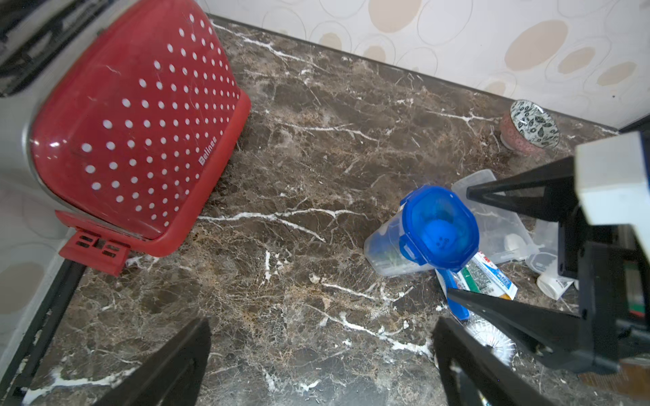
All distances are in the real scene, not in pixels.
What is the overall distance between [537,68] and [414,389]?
712 mm

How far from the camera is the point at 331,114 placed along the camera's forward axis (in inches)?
17.93

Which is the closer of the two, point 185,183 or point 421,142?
point 185,183

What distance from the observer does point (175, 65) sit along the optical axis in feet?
0.78

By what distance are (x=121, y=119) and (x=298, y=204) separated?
23.4 centimetres

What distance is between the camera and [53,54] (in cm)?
17.4

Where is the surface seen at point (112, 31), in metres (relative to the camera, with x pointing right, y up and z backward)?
(-0.176, 0.135, -0.190)

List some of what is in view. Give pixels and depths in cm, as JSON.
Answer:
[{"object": "upright jar", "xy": [383, 246], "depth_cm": 30.1}, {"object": "toothpaste tube", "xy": [489, 277], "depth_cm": 32.8}, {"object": "toaster", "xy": [133, 126], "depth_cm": 21.1}, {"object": "bowl", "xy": [533, 128], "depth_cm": 51.1}]

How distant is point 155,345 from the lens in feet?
0.91

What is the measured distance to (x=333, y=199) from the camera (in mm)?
390

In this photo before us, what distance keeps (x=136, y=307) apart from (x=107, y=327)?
0.111 feet

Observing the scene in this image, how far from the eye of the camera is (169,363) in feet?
0.23

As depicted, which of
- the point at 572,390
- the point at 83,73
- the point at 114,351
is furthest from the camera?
the point at 572,390

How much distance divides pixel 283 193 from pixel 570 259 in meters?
0.33

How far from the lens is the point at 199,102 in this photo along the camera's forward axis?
0.28 meters

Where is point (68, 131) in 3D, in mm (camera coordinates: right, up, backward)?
(-192, 51, -171)

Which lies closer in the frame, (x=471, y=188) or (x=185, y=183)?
(x=471, y=188)

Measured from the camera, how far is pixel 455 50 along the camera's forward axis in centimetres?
53.5
